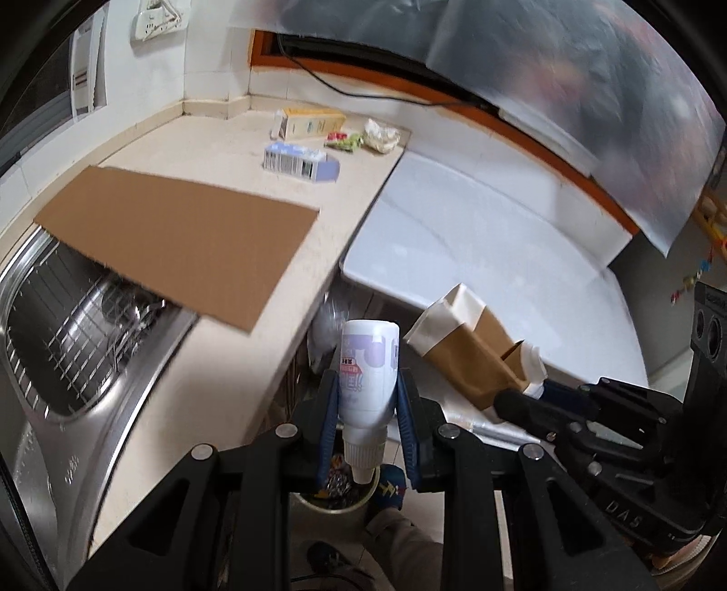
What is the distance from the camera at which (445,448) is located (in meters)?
0.07

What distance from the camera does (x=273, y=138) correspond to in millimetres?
428

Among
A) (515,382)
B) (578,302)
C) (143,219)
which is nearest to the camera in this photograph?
(515,382)

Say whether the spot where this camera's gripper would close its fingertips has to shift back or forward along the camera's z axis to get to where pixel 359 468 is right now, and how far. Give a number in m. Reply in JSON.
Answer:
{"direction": "back", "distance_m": 0.020}

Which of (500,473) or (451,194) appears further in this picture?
(451,194)

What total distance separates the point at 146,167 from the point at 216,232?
26.5 centimetres

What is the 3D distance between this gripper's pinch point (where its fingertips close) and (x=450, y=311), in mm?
66

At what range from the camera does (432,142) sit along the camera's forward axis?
49.5cm

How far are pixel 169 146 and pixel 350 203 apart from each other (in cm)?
38.6

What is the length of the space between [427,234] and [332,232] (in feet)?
0.43

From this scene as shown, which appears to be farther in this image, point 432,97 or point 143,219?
point 432,97

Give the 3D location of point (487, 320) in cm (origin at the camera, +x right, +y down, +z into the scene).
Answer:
(7.7, 0.8, 16.1)

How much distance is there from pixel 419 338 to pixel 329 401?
87 mm

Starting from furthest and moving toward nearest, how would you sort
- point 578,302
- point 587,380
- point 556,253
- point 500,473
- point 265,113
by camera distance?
point 265,113, point 556,253, point 578,302, point 587,380, point 500,473

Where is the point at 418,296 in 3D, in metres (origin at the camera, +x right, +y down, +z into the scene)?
(0.059, -0.012, 0.290)

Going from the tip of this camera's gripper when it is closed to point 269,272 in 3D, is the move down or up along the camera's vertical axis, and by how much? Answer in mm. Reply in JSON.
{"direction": "up", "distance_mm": 68}

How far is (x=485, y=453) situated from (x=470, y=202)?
18.67 inches

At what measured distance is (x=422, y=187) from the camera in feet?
1.43

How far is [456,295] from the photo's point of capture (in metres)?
0.16

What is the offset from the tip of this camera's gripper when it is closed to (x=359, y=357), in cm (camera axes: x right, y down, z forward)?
(-0.1, -1.6, -2.5)

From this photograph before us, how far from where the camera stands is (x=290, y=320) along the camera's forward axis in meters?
0.23

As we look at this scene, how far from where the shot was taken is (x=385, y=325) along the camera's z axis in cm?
10.9

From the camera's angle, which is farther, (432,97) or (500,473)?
(432,97)

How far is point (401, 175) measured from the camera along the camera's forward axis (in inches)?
17.36

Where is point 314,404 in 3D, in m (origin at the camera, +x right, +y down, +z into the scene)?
(-0.017, 0.035, 0.096)

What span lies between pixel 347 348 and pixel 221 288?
17.2 cm

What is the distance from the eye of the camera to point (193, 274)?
0.748 feet
